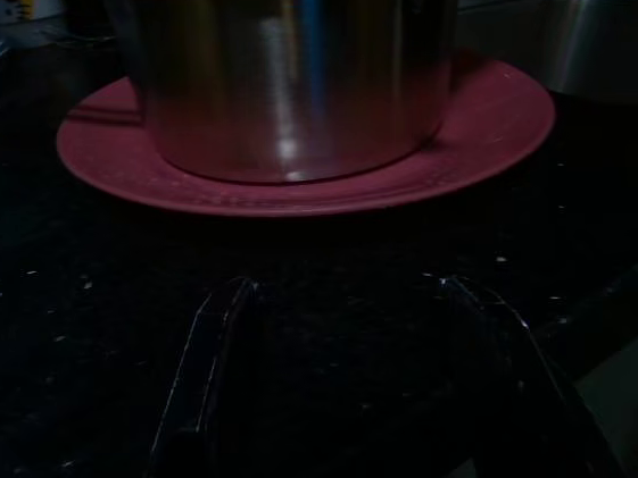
**Question:** If I'm looking through this camera, how far away is the spot at pixel (92, 173)?
**Answer:** About 0.173 m.

**Question:** Estimate the distance between the camera and the spot at pixel (108, 132).
**Answer:** About 0.219 m.

**Question:** Any idea how far the spot at pixel (185, 130) is from the spot at pixel (149, 371)?
**Answer:** About 0.099 m.

**Question:** Tell me the distance from the camera to the spot at pixel (261, 63).
**Answer:** About 0.158 m.

**Question:** Taking depth into account, what's the distance between the spot at pixel (108, 132) and the spot at pixel (226, 342)?
**Answer:** About 0.179 m.

